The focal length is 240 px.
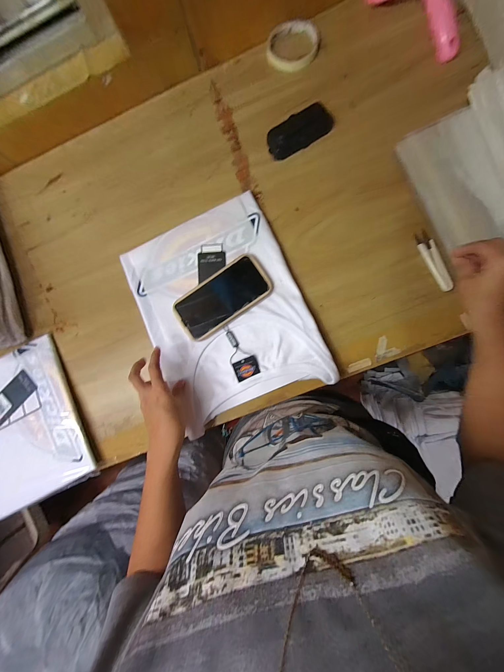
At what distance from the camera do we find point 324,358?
1.216ft

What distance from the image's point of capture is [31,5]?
361 mm

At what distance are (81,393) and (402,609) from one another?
0.504m

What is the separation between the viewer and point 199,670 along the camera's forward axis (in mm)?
140

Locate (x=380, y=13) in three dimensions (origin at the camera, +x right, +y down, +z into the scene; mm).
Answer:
(222, -557, 420)

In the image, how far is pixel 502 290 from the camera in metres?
0.270

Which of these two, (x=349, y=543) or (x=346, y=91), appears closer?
(x=349, y=543)

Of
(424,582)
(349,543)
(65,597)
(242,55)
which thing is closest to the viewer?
(424,582)

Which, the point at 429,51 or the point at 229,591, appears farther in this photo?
the point at 429,51

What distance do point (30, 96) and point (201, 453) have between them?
106.6cm

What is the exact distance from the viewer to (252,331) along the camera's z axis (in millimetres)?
402

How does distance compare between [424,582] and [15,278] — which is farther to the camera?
[15,278]

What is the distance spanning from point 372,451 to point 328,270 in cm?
27.6

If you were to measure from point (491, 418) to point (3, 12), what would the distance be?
33.97 inches

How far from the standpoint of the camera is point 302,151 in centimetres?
41.9

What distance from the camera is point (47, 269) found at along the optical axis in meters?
0.470

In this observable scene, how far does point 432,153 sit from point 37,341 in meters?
0.752

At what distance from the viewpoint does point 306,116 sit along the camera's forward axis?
407 mm

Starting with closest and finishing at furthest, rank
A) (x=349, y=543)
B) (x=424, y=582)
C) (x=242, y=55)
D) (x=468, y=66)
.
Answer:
1. (x=424, y=582)
2. (x=349, y=543)
3. (x=468, y=66)
4. (x=242, y=55)

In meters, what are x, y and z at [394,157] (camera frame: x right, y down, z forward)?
(0.232, -0.290, 0.394)

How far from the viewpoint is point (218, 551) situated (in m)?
0.185

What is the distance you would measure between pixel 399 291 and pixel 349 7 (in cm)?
51.5

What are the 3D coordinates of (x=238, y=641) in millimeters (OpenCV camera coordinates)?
(-8, 179, 143)
